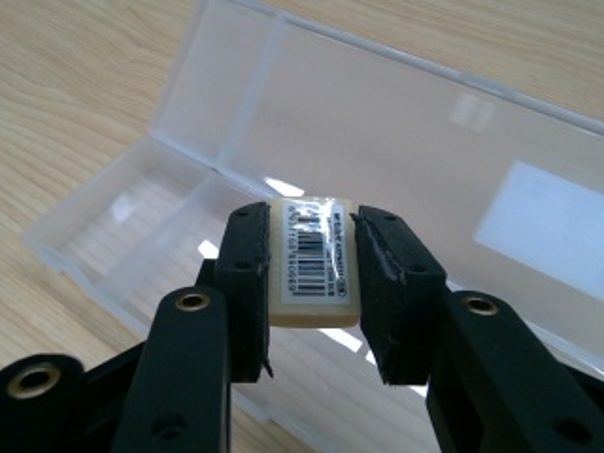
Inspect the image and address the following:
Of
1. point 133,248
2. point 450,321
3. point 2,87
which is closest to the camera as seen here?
point 450,321

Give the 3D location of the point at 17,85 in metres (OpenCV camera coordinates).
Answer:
(-0.172, -0.085, 0.237)

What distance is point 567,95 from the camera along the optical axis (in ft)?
0.860

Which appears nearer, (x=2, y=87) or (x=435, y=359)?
(x=435, y=359)

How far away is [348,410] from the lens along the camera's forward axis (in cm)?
14.5

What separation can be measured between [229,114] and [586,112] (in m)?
0.213

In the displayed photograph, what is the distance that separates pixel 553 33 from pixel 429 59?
106 millimetres

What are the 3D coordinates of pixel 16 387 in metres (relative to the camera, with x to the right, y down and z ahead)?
(-0.040, 0.022, 0.054)

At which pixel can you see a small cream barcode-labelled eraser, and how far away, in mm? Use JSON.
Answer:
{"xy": [314, 257], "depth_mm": 98}

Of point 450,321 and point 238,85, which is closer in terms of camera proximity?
point 450,321

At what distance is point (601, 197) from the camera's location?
0.139 meters

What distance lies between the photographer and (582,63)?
0.285 metres

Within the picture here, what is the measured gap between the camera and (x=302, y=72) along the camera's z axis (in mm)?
176

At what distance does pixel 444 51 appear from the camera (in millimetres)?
285

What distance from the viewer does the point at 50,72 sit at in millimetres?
246

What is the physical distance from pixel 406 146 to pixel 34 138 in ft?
0.630

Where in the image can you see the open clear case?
[408, 142]

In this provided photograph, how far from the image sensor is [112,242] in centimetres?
17.8

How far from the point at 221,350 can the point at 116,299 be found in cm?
12.0
